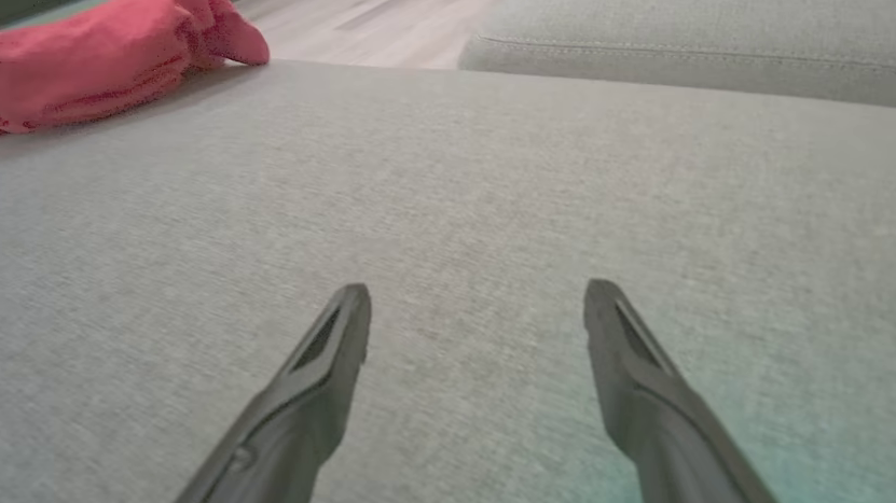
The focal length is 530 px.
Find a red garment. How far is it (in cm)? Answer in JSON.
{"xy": [67, 71], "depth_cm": 30.7}
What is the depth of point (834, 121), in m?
0.22
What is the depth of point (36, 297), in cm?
18.9
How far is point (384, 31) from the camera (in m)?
1.68
